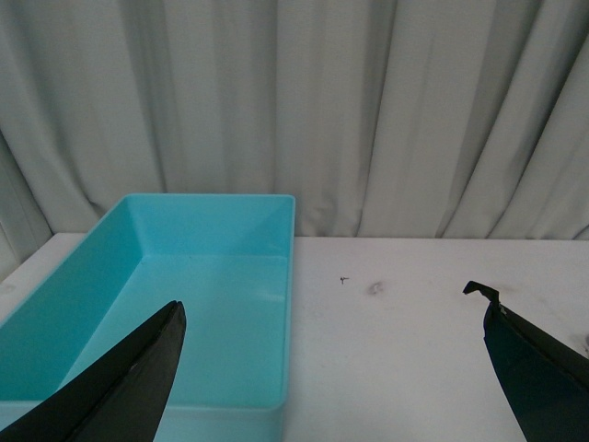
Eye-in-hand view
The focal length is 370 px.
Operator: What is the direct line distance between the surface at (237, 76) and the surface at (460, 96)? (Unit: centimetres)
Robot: 28 centimetres
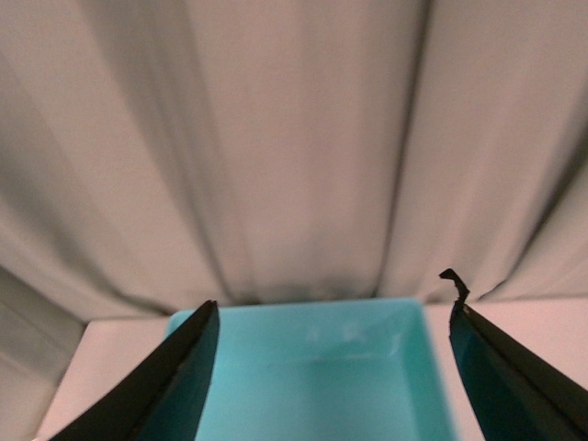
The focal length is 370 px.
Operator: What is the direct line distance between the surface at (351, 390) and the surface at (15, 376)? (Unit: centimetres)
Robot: 35 centimetres
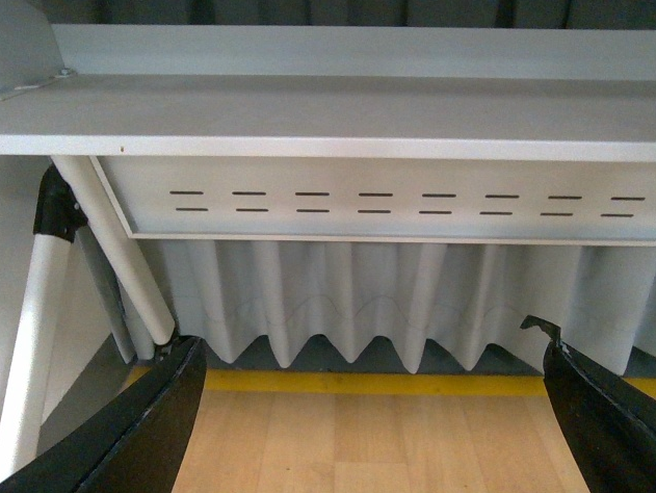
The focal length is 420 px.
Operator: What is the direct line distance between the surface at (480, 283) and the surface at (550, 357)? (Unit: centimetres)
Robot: 66 centimetres
